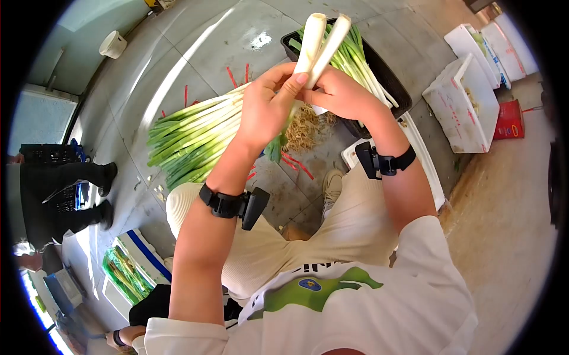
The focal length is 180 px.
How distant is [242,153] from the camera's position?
24.4 cm

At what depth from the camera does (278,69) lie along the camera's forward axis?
0.212 meters

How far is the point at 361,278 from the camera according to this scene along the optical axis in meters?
0.257

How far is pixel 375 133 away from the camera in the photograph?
26.0cm

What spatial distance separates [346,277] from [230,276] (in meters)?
0.255

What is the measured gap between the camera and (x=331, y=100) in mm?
241

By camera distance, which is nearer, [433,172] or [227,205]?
[227,205]

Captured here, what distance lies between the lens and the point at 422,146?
2.468 feet

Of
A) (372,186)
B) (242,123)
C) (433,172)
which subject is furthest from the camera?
(433,172)

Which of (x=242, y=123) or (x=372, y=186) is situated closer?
(x=242, y=123)

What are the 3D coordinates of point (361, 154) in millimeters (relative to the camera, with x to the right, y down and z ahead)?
(145, -56, 321)

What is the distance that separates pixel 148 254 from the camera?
0.702 metres

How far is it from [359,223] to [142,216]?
1.072 meters

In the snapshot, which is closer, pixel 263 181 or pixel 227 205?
pixel 227 205

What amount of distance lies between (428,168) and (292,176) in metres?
0.757

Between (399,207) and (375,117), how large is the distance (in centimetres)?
16.6

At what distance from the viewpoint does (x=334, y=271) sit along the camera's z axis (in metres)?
0.361

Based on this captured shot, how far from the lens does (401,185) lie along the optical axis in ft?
0.874

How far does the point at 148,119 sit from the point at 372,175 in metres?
1.075

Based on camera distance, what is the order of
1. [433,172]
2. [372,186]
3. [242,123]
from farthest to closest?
[433,172], [372,186], [242,123]

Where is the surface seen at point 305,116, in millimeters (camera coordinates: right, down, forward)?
(87, -281, 723)

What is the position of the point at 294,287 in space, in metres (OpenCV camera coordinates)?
(0.019, 0.192, 0.300)

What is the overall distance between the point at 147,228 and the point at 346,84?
110.9 cm
